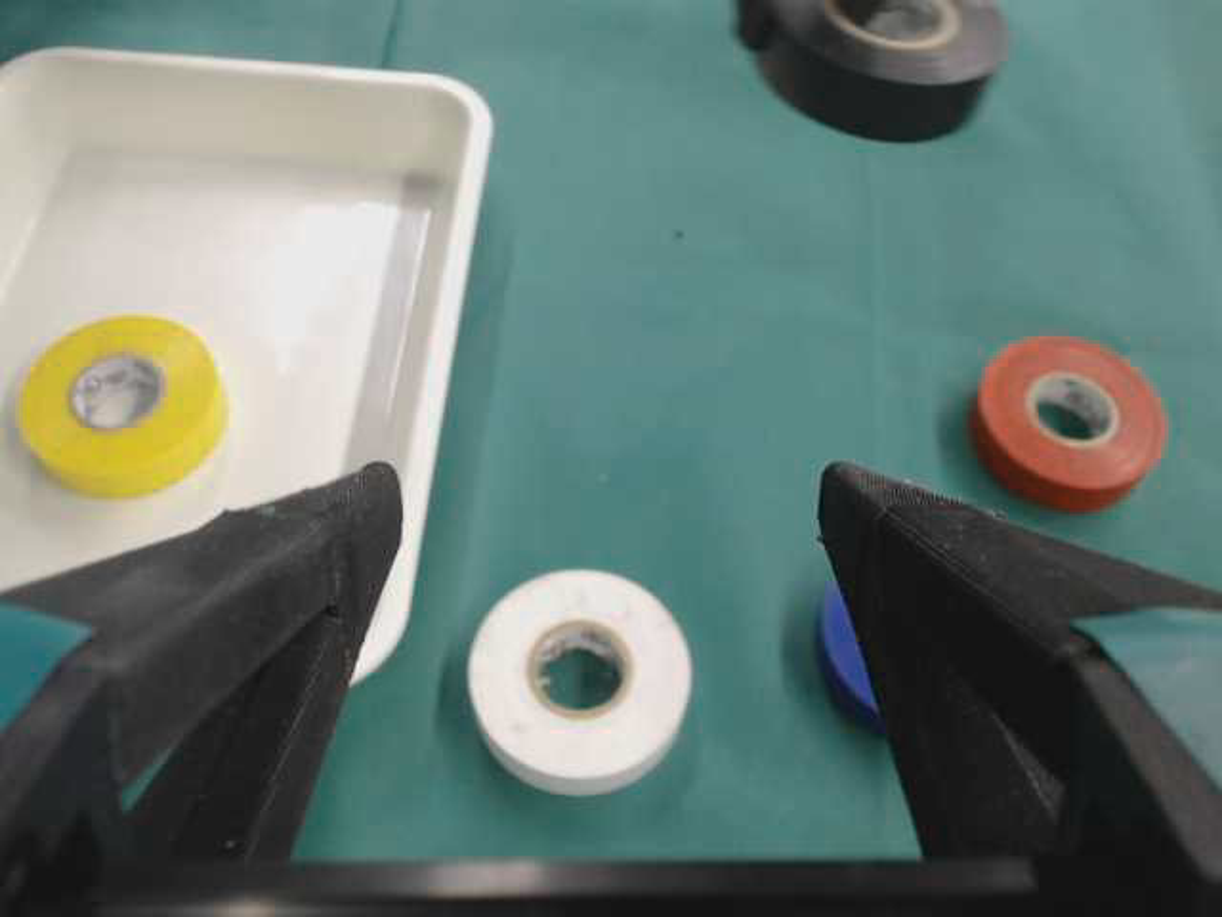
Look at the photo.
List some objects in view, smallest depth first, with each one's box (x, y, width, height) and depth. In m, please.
- white tape roll: [468, 569, 223, 226], 0.402 m
- yellow tape roll: [17, 315, 210, 182], 0.475 m
- red tape roll: [972, 336, 197, 176], 0.495 m
- white plastic tray: [0, 50, 491, 628], 0.543 m

